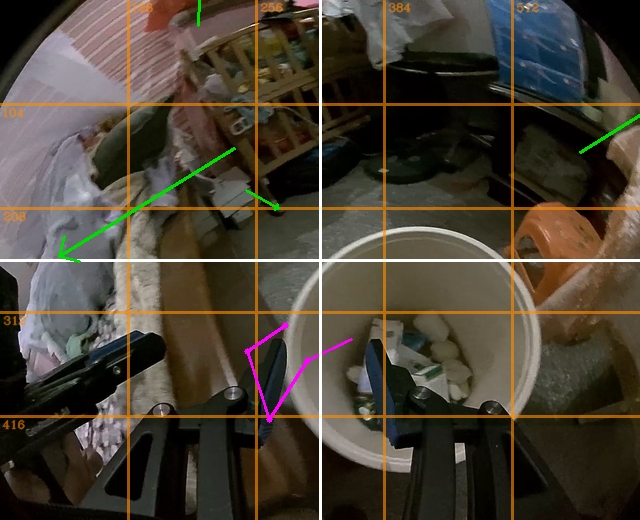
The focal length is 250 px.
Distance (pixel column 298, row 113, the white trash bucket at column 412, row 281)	85.4 cm
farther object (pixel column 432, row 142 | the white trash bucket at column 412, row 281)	Pixel column 432, row 142
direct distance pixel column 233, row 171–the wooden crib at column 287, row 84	55.9 cm
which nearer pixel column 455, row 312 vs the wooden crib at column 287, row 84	Pixel column 455, row 312
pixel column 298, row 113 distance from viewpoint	81.2 cm
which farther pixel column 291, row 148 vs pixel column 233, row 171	Pixel column 233, row 171
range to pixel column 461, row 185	80.8 cm
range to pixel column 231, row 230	111.7 cm
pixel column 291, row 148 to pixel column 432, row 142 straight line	66.1 cm
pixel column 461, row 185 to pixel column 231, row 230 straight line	104.3 cm
